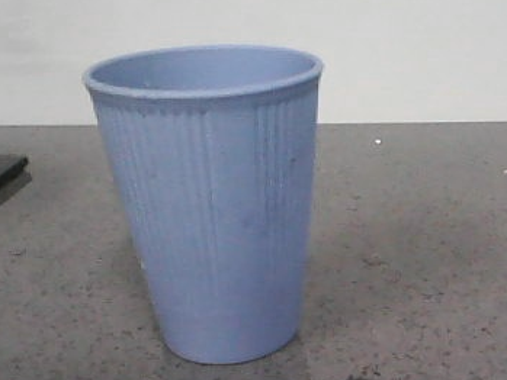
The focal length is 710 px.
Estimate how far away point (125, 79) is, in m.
0.266
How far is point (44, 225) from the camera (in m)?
0.402
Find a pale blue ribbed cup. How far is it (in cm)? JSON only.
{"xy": [207, 200], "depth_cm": 23.4}
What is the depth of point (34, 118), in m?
0.583
